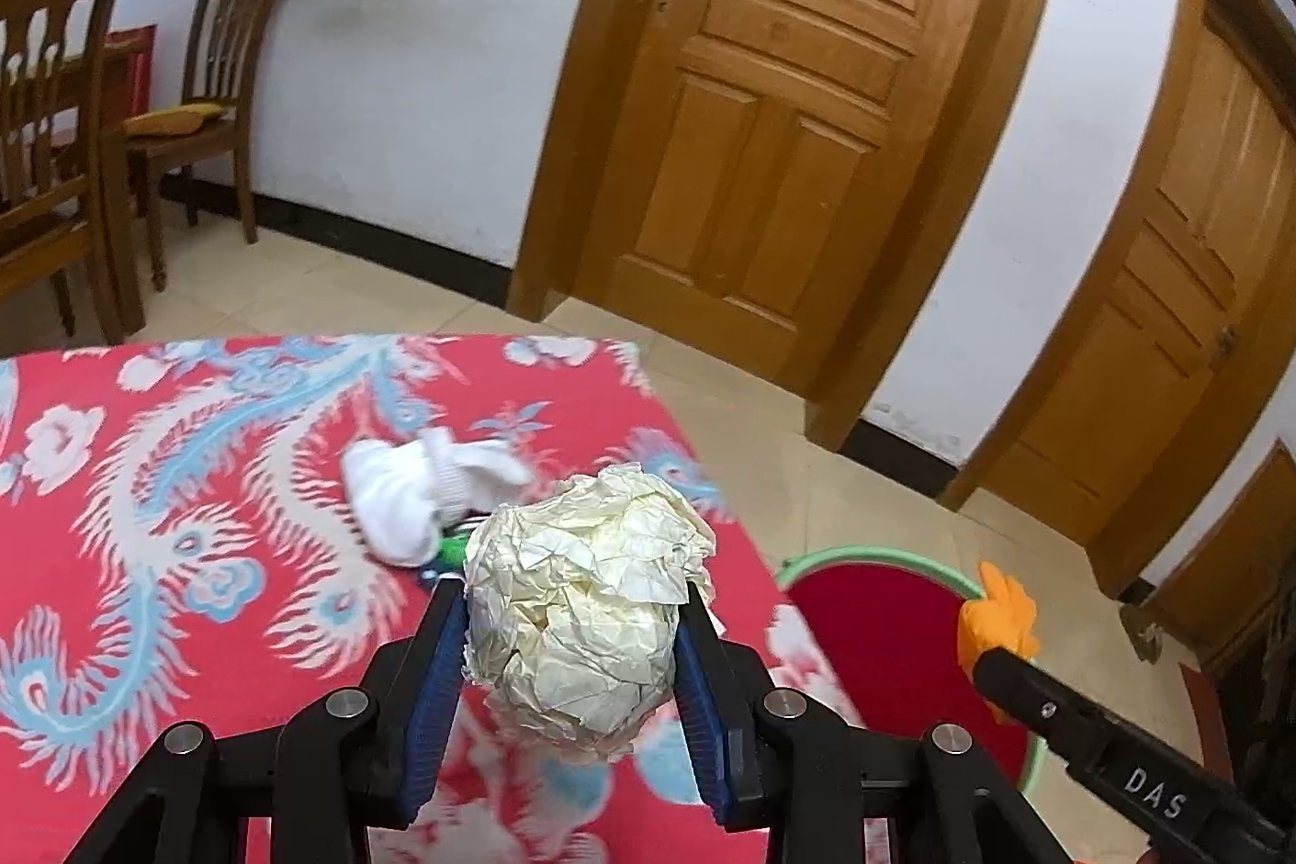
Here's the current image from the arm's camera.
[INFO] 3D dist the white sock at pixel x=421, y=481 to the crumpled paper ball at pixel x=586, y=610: 15.6 centimeters
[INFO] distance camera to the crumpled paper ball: 9.4 centimeters
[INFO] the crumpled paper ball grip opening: 4.2 centimeters
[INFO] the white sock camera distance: 23.5 centimeters
